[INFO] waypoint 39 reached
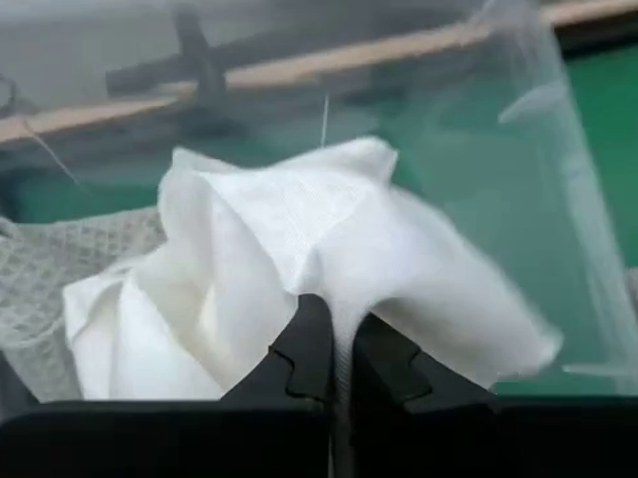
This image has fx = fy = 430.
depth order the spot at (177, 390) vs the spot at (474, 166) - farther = The spot at (474, 166).
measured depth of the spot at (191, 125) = 0.290 meters.
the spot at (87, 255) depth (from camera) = 0.243 meters.
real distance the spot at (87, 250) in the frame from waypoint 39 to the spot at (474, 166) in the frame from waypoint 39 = 0.258 meters.
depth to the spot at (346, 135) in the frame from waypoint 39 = 0.304 meters.
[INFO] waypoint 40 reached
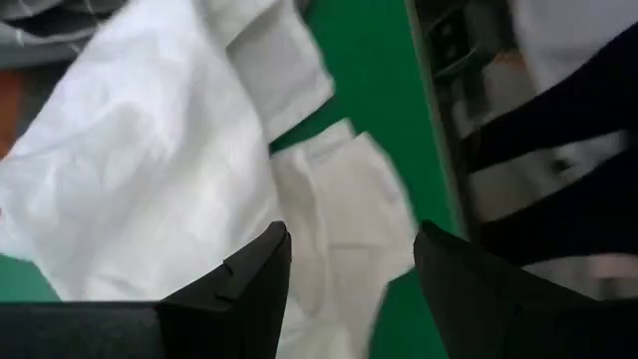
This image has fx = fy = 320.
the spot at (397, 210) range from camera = 0.247 meters.
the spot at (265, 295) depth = 0.072 meters.
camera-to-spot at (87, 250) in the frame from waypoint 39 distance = 0.244 meters.
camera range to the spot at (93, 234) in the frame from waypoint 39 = 0.247 meters.
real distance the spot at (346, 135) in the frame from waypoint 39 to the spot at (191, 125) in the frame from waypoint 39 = 0.107 meters.
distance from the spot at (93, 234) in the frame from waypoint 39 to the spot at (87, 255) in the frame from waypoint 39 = 0.013 meters.
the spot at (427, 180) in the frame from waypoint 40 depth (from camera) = 0.272 meters.
